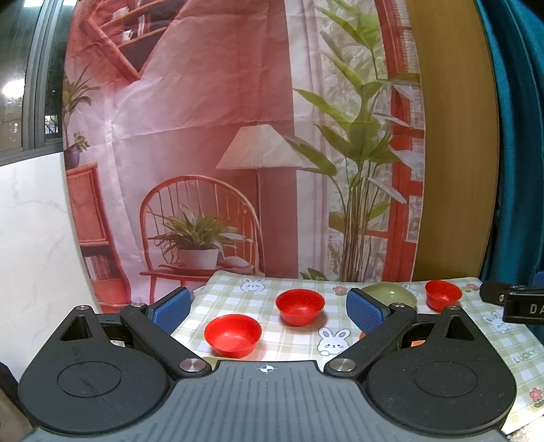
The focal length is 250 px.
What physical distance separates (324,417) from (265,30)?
0.733m

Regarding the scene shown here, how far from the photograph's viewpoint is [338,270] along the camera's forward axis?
71.4cm

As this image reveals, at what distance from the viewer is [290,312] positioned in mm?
554

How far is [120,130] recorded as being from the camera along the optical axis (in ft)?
2.113

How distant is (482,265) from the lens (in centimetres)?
60.1

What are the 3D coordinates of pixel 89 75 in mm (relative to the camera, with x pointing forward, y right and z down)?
(596, -639, -540)

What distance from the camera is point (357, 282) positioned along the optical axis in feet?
2.348

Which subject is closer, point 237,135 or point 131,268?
point 237,135

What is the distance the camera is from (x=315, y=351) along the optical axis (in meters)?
0.436

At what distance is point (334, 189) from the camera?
633 mm

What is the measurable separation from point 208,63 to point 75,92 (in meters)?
0.554

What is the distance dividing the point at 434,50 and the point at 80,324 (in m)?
0.854

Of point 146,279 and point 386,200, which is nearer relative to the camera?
point 386,200

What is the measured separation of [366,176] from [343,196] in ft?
0.264

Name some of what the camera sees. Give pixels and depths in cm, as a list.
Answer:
- green plate [391,295]: 57.9 cm
- printed backdrop [221,136]: 62.1 cm

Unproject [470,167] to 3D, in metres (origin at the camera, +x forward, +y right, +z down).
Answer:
(0.536, 0.565, -0.175)

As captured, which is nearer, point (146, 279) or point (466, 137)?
point (466, 137)

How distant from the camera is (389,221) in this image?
2.097ft
